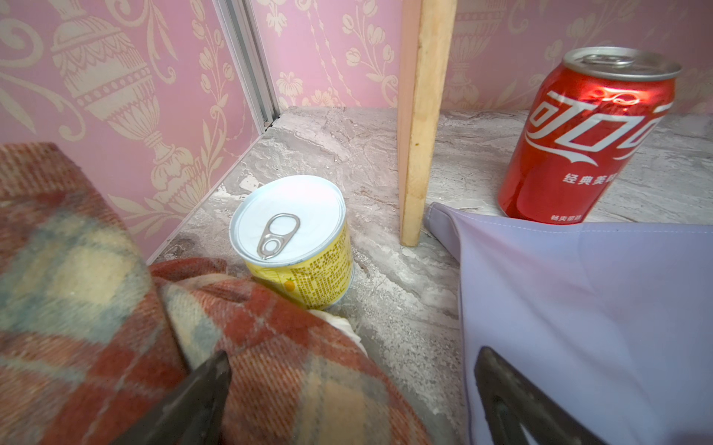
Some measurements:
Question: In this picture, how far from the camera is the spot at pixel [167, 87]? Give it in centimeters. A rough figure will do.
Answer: Roughly 28 centimeters

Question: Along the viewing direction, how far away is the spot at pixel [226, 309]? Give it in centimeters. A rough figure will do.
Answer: Roughly 11 centimeters

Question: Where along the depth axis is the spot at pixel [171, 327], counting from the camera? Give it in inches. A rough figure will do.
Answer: Roughly 4 inches

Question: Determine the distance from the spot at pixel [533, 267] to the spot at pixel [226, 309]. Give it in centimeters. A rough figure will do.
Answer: Roughly 21 centimeters

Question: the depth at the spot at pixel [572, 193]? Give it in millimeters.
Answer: Roughly 174 millimeters

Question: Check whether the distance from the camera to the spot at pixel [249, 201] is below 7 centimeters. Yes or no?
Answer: No

